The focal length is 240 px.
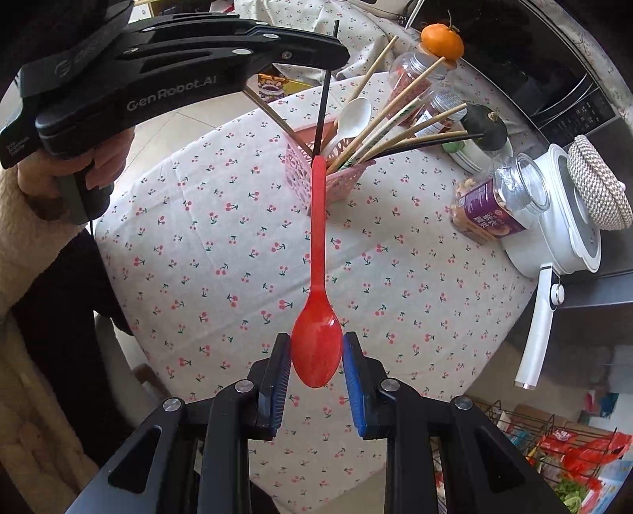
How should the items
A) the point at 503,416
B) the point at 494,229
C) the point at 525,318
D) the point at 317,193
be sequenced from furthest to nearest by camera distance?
the point at 525,318 > the point at 503,416 > the point at 494,229 > the point at 317,193

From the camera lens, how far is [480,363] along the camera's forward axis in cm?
34.0

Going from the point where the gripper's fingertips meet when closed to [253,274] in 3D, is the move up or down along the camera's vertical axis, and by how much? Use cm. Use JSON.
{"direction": "up", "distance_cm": 4.1}

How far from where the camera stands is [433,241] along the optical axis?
350 mm

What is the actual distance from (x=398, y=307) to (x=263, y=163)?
283mm

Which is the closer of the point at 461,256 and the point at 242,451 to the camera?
the point at 242,451

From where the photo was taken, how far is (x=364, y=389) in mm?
78

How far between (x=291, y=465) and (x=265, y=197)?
1.247 ft

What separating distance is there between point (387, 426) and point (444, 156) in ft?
1.529

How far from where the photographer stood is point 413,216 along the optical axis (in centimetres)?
34.8

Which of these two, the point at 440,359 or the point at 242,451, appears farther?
the point at 440,359

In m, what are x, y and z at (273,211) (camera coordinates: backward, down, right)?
(-0.316, -0.089, -0.061)

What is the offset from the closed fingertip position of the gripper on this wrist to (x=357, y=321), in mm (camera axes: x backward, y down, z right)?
(-187, 21, 51)

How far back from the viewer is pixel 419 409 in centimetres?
6.4

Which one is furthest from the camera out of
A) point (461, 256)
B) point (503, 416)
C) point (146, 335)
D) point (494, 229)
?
point (503, 416)

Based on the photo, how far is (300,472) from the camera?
0.268 metres

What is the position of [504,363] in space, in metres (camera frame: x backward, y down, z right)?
(-0.691, 0.329, 0.716)

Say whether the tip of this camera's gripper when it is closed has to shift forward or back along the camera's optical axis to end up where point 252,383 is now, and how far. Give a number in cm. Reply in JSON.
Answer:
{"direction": "back", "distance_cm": 4.9}

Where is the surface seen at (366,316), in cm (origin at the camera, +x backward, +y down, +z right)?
(-31.9, 5.2, 6.4)

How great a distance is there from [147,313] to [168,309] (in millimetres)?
34

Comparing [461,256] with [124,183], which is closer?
[461,256]

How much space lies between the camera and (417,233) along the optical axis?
0.347 metres

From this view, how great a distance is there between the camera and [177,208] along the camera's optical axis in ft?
0.962

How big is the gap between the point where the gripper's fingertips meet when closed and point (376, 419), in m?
0.066

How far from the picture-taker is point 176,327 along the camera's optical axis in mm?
272

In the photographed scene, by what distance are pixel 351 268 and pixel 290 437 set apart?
0.809 ft

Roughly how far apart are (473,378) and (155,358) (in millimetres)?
499
